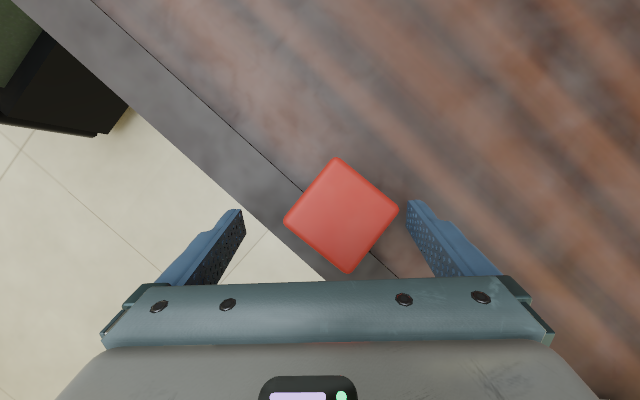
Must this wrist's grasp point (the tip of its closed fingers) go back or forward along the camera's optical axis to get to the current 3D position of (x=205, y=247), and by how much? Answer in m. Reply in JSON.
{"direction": "back", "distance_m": 0.042}

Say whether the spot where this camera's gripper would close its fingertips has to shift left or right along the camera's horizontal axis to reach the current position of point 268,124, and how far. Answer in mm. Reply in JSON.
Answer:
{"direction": "left", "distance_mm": 42}

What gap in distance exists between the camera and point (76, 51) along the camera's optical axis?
0.179 meters

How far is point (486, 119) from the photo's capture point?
174mm

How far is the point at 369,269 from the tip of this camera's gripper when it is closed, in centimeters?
5.9

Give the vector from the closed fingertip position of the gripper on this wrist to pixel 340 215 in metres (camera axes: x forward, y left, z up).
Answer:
(-0.031, -0.009, 0.003)

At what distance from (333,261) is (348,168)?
53 millimetres

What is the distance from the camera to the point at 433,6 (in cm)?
16.8

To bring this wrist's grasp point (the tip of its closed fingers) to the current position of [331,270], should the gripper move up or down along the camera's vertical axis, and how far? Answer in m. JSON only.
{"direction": "down", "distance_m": 0.043}

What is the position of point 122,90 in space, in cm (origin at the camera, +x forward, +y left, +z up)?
(18.0, 15.0, 8.3)

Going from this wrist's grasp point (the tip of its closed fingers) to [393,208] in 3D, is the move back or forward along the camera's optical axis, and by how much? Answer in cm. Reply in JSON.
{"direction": "back", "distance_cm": 2.9}

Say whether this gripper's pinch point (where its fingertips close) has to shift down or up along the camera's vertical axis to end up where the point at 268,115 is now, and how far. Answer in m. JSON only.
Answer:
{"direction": "up", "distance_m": 0.077}

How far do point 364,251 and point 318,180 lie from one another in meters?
0.047

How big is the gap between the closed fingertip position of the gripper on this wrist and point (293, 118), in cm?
7.9

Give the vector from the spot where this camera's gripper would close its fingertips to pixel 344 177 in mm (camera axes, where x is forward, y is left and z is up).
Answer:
(-30, -11, 25)

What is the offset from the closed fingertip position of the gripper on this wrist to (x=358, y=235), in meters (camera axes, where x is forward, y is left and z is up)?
(-0.031, -0.019, -0.008)

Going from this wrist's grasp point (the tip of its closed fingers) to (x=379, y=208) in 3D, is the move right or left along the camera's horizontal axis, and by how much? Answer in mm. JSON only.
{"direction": "right", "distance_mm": 31}

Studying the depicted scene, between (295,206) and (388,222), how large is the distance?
53 mm

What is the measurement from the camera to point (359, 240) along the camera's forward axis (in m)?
0.133

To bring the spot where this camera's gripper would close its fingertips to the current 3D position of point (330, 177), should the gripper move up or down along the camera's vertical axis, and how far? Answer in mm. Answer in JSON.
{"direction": "up", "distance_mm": 24}
